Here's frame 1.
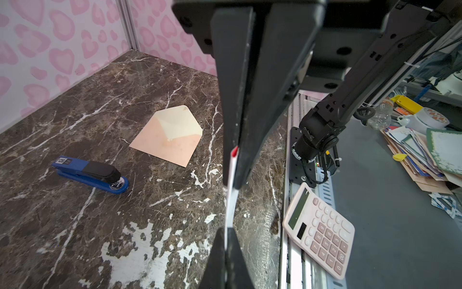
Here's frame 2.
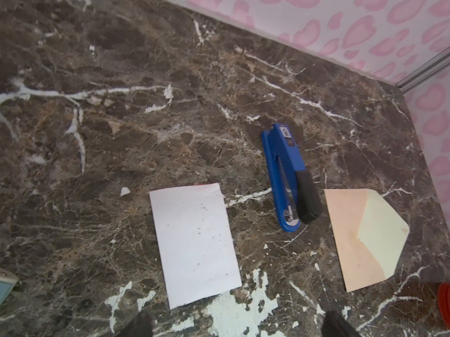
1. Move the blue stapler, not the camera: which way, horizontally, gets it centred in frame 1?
right
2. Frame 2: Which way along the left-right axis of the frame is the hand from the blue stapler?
left
